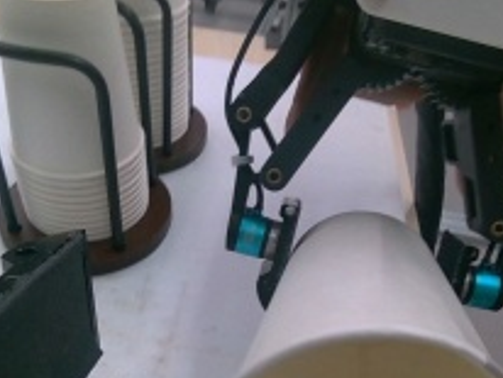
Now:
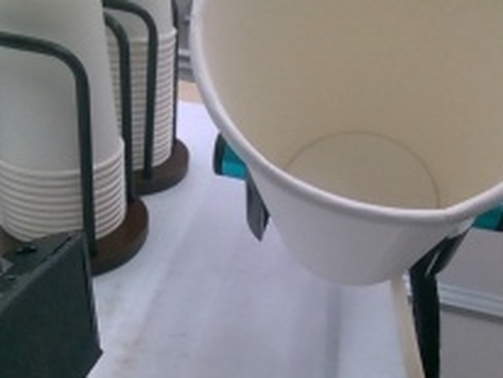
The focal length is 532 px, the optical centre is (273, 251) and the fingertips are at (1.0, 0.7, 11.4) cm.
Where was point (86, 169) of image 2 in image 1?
[110, 169]
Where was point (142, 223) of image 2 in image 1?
[166, 208]
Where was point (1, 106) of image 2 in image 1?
[21, 113]
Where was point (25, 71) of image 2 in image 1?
[43, 81]
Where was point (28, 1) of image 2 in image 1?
[40, 10]
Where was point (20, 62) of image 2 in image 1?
[37, 73]
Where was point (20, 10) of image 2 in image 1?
[34, 20]
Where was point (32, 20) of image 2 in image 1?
[47, 29]
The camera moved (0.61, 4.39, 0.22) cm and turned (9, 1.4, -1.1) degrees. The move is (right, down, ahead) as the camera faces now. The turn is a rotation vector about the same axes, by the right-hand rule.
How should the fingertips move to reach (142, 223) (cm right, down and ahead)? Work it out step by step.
Match in image 1: (166, 208)
Lens distortion: small
With the camera's turn undone = (166, 208) rotated by (-9, -1.4, 1.1) degrees = (153, 290)
Parallax in y = 290 - 223 = 67 px
Pixels from centre = 290 - 251 = 39 px
Depth = (focal length * move down - pixels from centre * move ahead) / parallax = (532 * 4.39 - 39 * 0.22) / 67 = (2335.48 - 8.58) / 67 = 2326.9 / 67 = 34.7 cm
Right of the camera = (x - centre x) * depth / focal length = (142 - 273) * 34.7 / 532 = -8.5 cm
Down from the camera = (y - centre y) * depth / focal length = (223 - 251) * 34.7 / 532 = -1.8 cm
From the fingertips = (right, down, depth) - fingertips = (-8.5, -1.8, 34.7) - (1.0, 0.7, 11.4) = (-9.5, -2.5, 23.3) cm
If I closed now, would that point be between the fingertips? no
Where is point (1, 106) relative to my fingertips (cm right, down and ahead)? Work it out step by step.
Match in image 1: (21, 113)
Lens distortion: small
With the camera's turn undone = (21, 113) rotated by (-9, -1.4, 1.1) degrees = (14, 193)
Parallax in y = 193 - 106 = 87 px
Pixels from centre = 193 - 251 = -58 px
Depth = (focal length * move down - pixels from centre * move ahead) / parallax = (532 * 4.39 - (-58) * 0.22) / 87 = (2335.48 - (-12.76)) / 87 = 2348.24 / 87 = 27.0 cm
Right of the camera: about -14.0 cm
Down from the camera: about -7.5 cm
From the fingertips = (right, down, depth) - fingertips = (-14.0, -7.5, 27.0) - (1.0, 0.7, 11.4) = (-15.0, -8.2, 15.6) cm
If I closed now, would that point be between the fingertips? no
